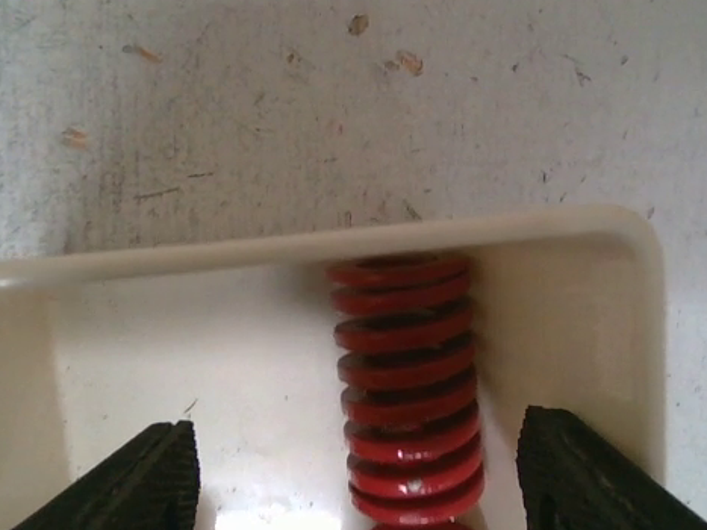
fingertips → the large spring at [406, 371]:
2 centimeters.
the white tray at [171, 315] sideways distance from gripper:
Left by 4 centimeters.
